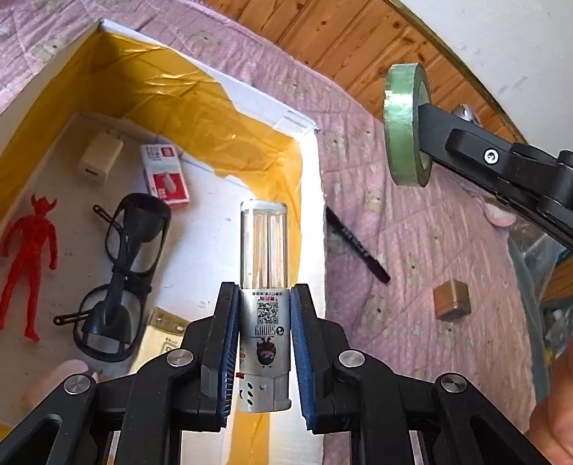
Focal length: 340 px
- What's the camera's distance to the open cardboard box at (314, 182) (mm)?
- 269 millimetres
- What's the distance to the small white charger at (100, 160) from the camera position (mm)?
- 268 millimetres
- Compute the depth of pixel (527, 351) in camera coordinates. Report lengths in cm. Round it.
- 68 centimetres
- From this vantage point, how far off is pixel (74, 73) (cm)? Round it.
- 22 centimetres
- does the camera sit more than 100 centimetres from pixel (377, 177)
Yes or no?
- No
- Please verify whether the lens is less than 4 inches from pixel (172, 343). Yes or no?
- No
